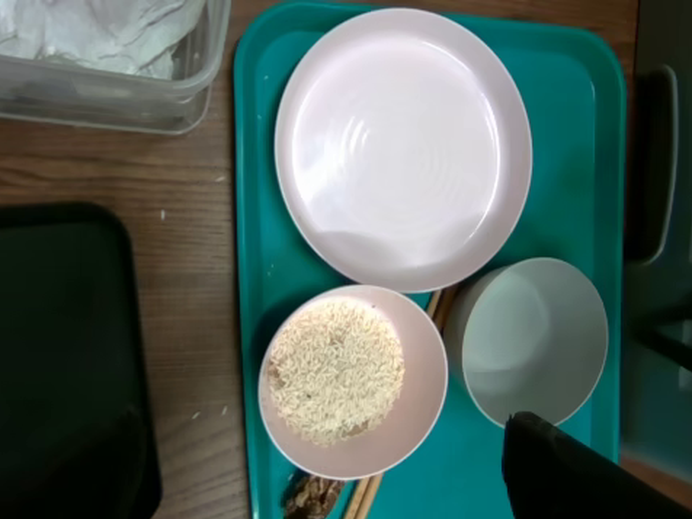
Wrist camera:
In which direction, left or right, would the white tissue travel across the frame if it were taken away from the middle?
left
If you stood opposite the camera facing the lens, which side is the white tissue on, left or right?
right
